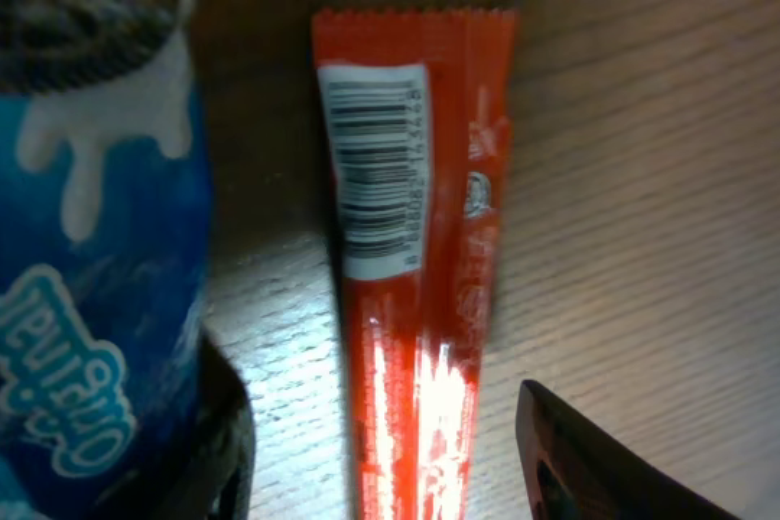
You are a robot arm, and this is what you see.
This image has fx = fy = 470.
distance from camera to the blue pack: 4 centimetres.
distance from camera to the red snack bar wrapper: 7 centimetres.
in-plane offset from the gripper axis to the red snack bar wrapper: 1 centimetre to the right, 7 centimetres up.
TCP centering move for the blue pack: 3 centimetres to the left, 6 centimetres up.
